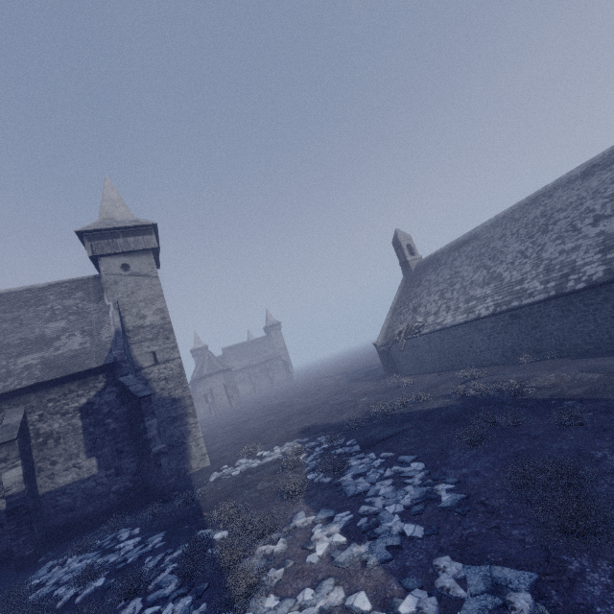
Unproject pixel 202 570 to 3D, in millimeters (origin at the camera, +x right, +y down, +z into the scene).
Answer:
(-2363, 5978, 6969)

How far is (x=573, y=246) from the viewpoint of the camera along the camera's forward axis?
49.2 feet

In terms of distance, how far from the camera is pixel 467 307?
19.5m

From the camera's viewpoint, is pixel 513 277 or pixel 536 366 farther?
pixel 513 277

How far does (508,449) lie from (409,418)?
5658 millimetres

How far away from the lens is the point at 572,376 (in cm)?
1164

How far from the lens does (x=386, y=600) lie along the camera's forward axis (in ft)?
15.7

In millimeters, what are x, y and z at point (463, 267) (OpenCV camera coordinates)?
(11408, -2896, 22328)

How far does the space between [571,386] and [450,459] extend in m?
5.87

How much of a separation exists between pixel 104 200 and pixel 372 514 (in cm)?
2336

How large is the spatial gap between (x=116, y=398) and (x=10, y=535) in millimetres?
5761

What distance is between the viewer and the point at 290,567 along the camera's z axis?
6301 millimetres

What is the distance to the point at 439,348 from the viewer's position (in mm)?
21578

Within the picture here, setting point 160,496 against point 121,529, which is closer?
point 121,529

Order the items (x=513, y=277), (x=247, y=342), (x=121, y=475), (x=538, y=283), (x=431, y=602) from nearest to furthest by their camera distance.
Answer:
(x=431, y=602) < (x=121, y=475) < (x=538, y=283) < (x=513, y=277) < (x=247, y=342)

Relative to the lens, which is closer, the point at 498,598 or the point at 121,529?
the point at 498,598

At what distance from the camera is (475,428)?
9.01 metres

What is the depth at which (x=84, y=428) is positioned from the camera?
1436 centimetres

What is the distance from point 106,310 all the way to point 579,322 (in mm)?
24251

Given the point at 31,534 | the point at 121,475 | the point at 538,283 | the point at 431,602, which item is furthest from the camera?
the point at 538,283

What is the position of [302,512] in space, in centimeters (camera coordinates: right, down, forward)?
(-12, 554, 827)

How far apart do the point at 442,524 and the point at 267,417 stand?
79.5 feet

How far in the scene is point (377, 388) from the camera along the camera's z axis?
23875mm
